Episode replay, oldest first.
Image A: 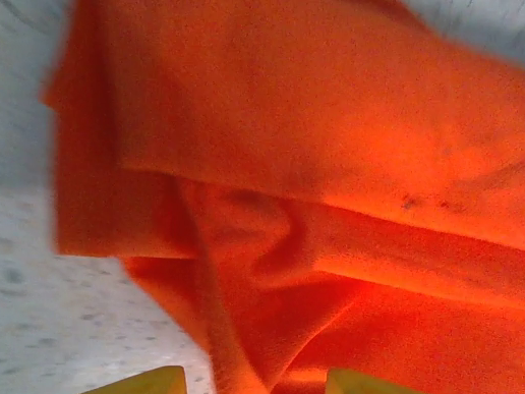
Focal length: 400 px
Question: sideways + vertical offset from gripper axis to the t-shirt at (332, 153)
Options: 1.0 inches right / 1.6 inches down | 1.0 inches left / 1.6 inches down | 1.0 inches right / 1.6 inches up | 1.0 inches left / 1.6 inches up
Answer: 1.0 inches right / 1.6 inches up

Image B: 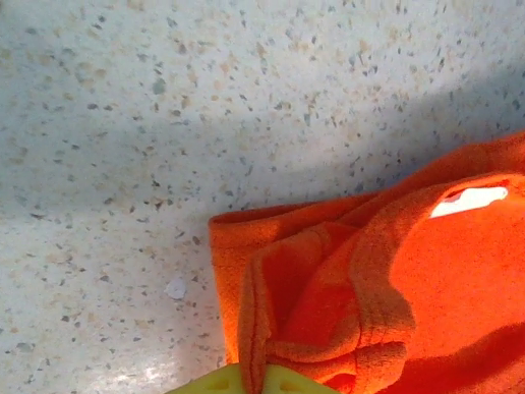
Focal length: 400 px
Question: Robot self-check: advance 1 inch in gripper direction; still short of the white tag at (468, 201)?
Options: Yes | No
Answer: Yes

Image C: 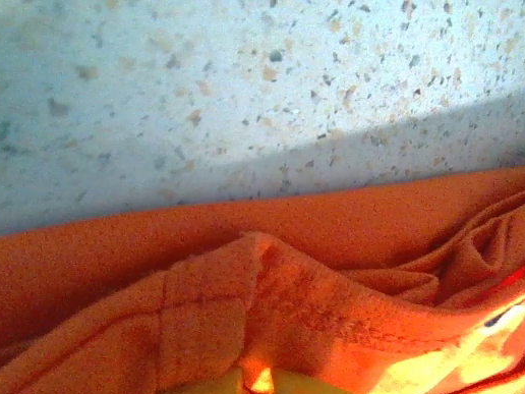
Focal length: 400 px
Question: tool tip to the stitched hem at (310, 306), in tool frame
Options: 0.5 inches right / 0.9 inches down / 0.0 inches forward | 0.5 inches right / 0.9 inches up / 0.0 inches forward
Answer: 0.5 inches right / 0.9 inches up / 0.0 inches forward

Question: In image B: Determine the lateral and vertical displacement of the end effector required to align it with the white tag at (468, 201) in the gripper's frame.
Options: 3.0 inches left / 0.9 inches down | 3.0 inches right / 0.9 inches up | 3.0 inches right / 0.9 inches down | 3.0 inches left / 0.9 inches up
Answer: 3.0 inches right / 0.9 inches up

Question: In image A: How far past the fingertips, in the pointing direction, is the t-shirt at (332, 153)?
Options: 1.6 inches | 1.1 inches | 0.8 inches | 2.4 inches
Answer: 2.4 inches

